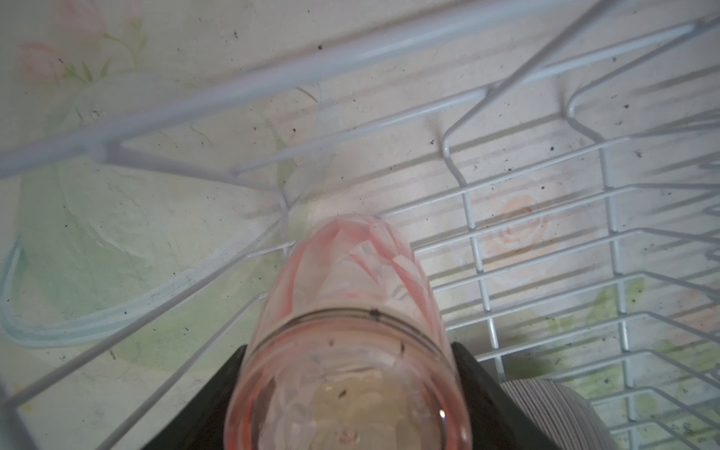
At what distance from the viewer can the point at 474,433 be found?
0.251 feet

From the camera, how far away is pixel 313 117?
161mm

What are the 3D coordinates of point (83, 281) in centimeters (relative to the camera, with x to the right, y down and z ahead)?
(-18.6, 4.3, 17.6)

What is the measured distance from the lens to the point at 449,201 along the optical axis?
17.0 centimetres

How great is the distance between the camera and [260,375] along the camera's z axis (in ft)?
0.20

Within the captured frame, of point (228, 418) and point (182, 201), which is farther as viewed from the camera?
point (182, 201)

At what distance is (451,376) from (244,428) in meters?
0.05

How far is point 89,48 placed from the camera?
0.15 m

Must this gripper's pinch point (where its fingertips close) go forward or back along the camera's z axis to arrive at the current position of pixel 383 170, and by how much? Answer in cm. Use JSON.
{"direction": "forward", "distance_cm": 7.2}

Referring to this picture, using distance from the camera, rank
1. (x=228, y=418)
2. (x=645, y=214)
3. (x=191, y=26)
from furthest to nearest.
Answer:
(x=645, y=214), (x=191, y=26), (x=228, y=418)

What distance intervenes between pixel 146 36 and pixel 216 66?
0.04 m

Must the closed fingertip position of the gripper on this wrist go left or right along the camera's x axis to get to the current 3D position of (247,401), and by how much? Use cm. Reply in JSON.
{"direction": "left", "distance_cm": 2.4}

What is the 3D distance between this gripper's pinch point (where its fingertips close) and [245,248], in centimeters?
11.1

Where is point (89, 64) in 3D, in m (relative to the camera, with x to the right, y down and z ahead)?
(-0.160, -0.087, 0.155)

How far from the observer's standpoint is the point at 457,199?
0.17 metres

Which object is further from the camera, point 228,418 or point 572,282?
point 572,282

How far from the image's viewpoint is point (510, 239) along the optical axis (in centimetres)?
17.4

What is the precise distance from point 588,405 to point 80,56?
0.37m

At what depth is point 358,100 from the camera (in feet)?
0.52

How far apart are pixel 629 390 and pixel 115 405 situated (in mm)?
390

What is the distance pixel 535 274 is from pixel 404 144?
12.7cm

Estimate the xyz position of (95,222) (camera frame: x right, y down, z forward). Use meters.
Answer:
(-0.171, 0.004, 0.170)

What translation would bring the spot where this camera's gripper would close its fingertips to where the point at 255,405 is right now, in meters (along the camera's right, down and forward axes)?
(-0.023, -0.007, -0.032)

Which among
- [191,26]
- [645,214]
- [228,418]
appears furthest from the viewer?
[645,214]

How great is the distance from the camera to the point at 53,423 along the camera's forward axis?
0.19m

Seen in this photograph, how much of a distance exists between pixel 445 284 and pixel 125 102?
23.7 centimetres
